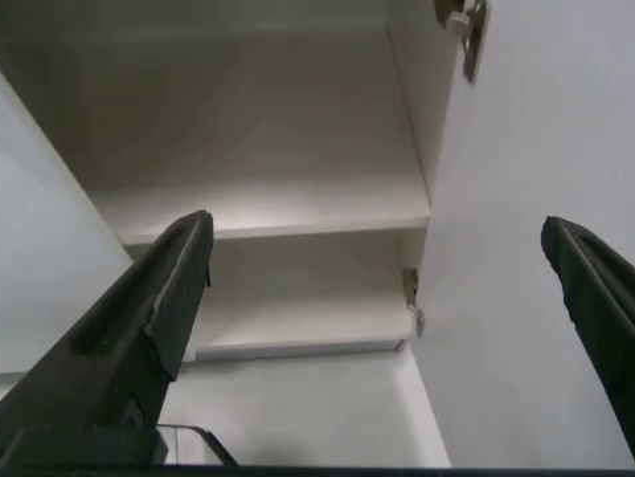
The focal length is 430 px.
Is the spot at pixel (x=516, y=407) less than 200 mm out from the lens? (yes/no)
no
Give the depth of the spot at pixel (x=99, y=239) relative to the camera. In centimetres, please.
Approximately 48.0 cm.
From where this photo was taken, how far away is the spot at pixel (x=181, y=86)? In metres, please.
The depth is 0.684 m.
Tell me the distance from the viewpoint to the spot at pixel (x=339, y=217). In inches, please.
Estimated at 20.3 in.
